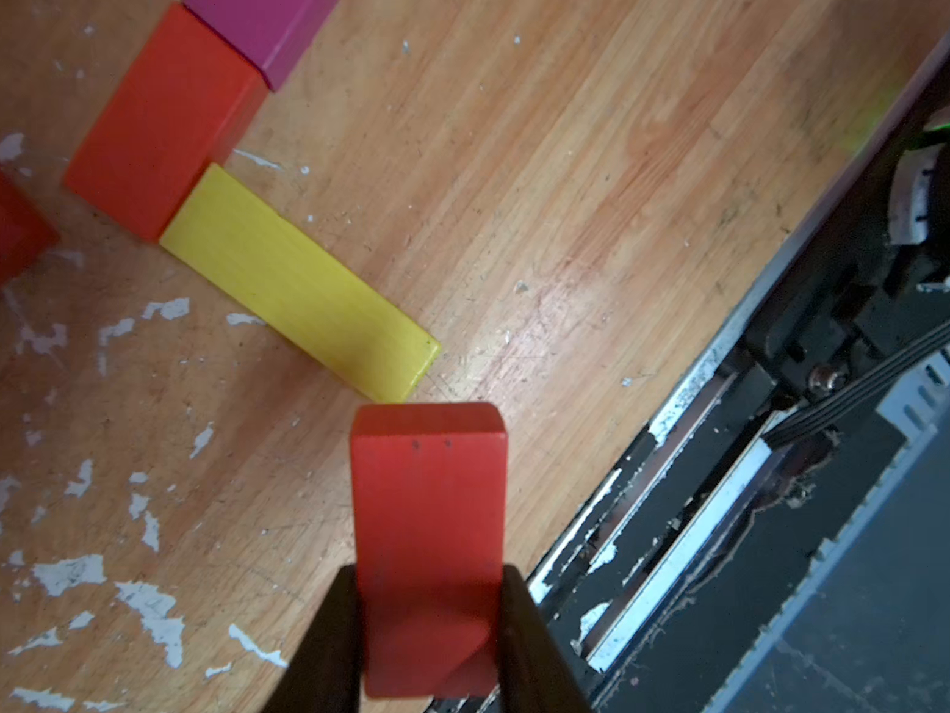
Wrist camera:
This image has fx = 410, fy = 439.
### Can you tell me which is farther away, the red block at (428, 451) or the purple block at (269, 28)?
the purple block

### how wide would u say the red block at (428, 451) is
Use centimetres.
approximately 2.9 cm

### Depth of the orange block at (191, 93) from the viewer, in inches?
approximately 4.7 in

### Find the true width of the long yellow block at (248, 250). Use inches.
approximately 1.1 in

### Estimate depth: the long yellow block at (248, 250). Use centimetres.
approximately 12.7 cm

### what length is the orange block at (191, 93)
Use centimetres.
approximately 5.8 cm

